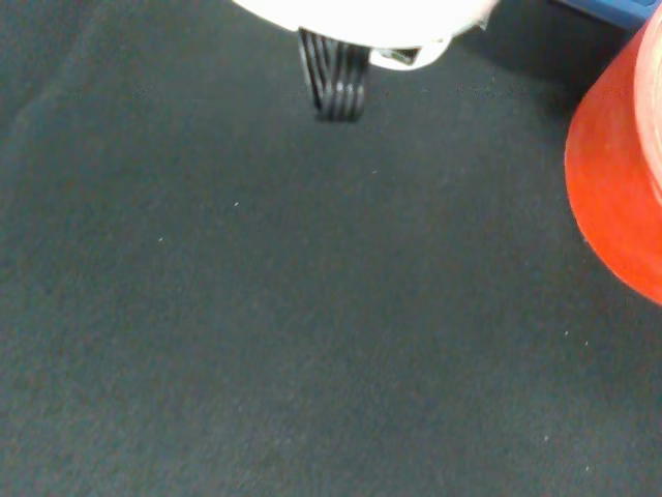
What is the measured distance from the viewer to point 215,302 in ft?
0.65

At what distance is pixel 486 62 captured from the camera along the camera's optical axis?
212mm

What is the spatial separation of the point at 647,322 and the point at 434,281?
6.5cm

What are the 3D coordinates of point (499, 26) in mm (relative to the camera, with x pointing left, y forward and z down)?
(-56, 215, -75)

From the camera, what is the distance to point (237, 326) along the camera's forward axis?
0.20 meters

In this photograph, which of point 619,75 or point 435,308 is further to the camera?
point 435,308

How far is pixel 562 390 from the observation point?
0.628ft

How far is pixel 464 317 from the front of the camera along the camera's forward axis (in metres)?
0.20

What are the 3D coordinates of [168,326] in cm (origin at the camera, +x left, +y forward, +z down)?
(5.1, 19.5, 2.4)

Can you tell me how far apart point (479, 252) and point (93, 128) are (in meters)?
0.13

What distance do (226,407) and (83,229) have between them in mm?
72

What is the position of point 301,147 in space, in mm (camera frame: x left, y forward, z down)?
(11, 207, -33)

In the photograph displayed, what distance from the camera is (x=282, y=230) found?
20.1 cm

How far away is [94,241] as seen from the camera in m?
0.20

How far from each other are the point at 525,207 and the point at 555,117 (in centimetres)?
3.3

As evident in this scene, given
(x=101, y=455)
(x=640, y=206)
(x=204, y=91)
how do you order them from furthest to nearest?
(x=204, y=91), (x=101, y=455), (x=640, y=206)

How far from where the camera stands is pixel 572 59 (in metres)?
0.21

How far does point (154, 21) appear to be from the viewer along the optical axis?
216 mm

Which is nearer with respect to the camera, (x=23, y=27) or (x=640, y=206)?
(x=640, y=206)

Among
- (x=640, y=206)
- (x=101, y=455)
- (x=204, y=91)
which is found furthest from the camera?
(x=204, y=91)

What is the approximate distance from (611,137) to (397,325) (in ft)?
0.26

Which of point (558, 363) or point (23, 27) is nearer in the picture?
point (558, 363)
